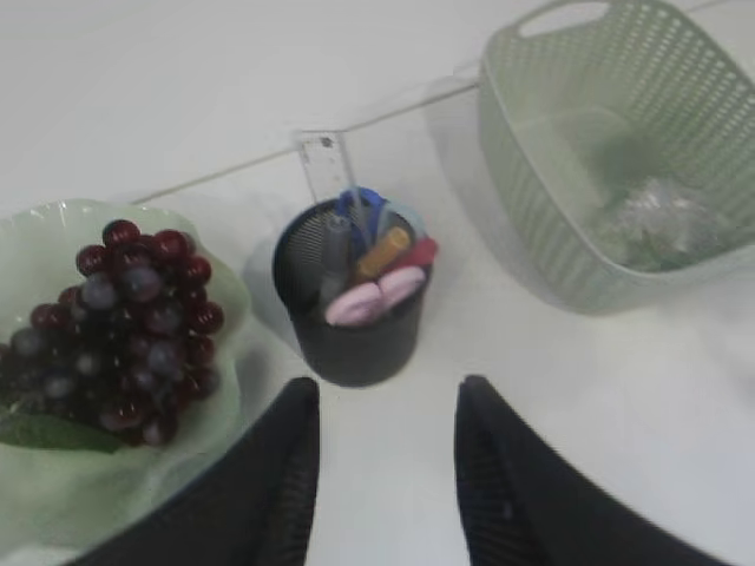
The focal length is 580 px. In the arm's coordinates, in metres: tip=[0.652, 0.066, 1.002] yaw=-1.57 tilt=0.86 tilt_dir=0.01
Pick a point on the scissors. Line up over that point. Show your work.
Scissors: at (375, 296)
Where the gripper would land: (383, 519)
Gap right in the image: about -0.005 m
Gap up in the image: about 0.085 m
Image right, in the arm's axes = (cos(yaw), sin(yaw)) = (cos(-1.57), sin(-1.57)) = (0.001, -1.000)
Image up, in the arm's axes = (-sin(yaw), cos(yaw)) = (1.000, 0.001)
Move = gap right * image right + gap up * image up = -0.005 * (0.001, -1.000) + 0.085 * (1.000, 0.001) = (0.085, 0.005) m
Goal = tip + move = (0.652, 0.066) + (0.085, 0.005) = (0.737, 0.071) m
Length of the move = sqrt(0.085^2 + 0.005^2) = 0.085 m
Already lined up (within 0.02 m)? 0.085 >= 0.02, so no
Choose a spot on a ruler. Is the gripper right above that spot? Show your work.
Ruler: at (325, 165)
Where the gripper would land: (383, 519)
Gap right in the image: about -0.049 m
Gap up in the image: about 0.254 m
Image right, in the arm's axes = (cos(yaw), sin(yaw)) = (cos(-1.57), sin(-1.57)) = (0.001, -1.000)
Image up, in the arm's axes = (-sin(yaw), cos(yaw)) = (1.000, 0.001)
Move = gap right * image right + gap up * image up = -0.049 * (0.001, -1.000) + 0.254 * (1.000, 0.001) = (0.254, 0.049) m
Goal = tip + move = (0.652, 0.066) + (0.254, 0.049) = (0.906, 0.115) m
Length of the move = sqrt(0.254^2 + 0.049^2) = 0.259 m
Lined up (within 0.02 m)? 0.259 >= 0.02, so no
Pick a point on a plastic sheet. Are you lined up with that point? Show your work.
Plastic sheet: at (655, 217)
Where the gripper would land: (383, 519)
Gap right in the image: about 0.179 m
Gap up in the image: about 0.185 m
Image right, in the arm's axes = (cos(yaw), sin(yaw)) = (cos(-1.57), sin(-1.57)) = (0.001, -1.000)
Image up, in the arm's axes = (-sin(yaw), cos(yaw)) = (1.000, 0.001)
Move = gap right * image right + gap up * image up = 0.179 * (0.001, -1.000) + 0.185 * (1.000, 0.001) = (0.185, -0.179) m
Goal = tip + move = (0.652, 0.066) + (0.185, -0.179) = (0.837, -0.113) m
Length of the move = sqrt(0.185^2 + (-0.179)^2) = 0.257 m
Lined up (within 0.02 m)? 0.257 >= 0.02, so no
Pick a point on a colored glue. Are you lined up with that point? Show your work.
Colored glue: at (383, 250)
Where the gripper would land: (383, 519)
Gap right in the image: about -0.002 m
Gap up in the image: about 0.111 m
Image right, in the arm's axes = (cos(yaw), sin(yaw)) = (cos(-1.57), sin(-1.57)) = (0.001, -1.000)
Image up, in the arm's axes = (-sin(yaw), cos(yaw)) = (1.000, 0.001)
Move = gap right * image right + gap up * image up = -0.002 * (0.001, -1.000) + 0.111 * (1.000, 0.001) = (0.111, 0.002) m
Goal = tip + move = (0.652, 0.066) + (0.111, 0.002) = (0.763, 0.068) m
Length of the move = sqrt(0.111^2 + 0.002^2) = 0.111 m
Lined up (within 0.02 m)? 0.111 >= 0.02, so no
